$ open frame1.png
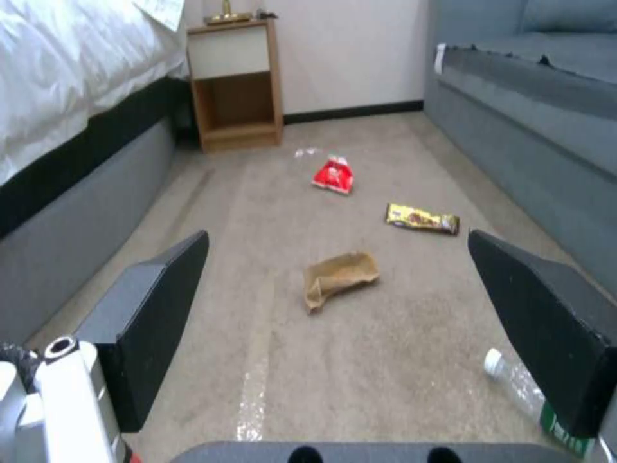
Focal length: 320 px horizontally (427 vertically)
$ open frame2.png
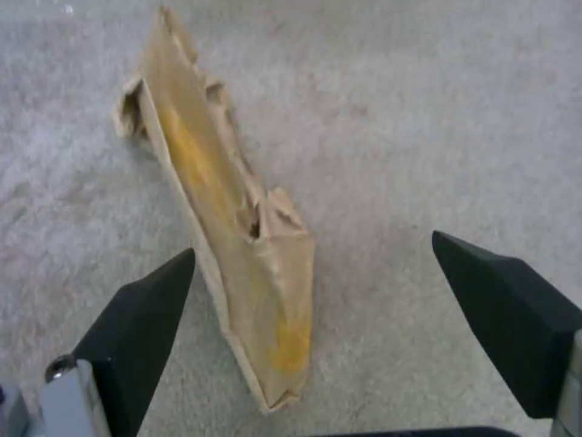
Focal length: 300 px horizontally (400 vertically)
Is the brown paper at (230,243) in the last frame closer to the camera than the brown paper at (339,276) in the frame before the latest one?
yes

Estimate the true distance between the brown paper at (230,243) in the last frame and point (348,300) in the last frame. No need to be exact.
approximately 91 mm

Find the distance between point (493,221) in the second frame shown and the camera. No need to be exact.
approximately 243 mm

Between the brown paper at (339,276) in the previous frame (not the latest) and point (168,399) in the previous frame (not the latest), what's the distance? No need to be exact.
approximately 387 mm

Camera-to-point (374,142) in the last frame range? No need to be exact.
approximately 247 mm

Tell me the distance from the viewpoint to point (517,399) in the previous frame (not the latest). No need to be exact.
approximately 493 mm

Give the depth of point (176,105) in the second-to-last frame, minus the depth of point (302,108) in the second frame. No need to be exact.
1326 mm

